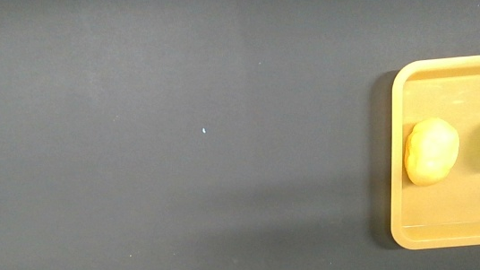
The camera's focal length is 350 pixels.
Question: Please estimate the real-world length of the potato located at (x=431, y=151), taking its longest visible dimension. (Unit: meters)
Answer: Around 0.090 m.

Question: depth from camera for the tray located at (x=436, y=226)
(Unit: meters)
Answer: Around 0.516 m.

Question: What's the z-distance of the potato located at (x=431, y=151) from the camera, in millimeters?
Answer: Around 452 mm.

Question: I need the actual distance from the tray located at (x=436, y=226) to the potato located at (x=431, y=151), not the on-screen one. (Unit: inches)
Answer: Around 5.4 in.

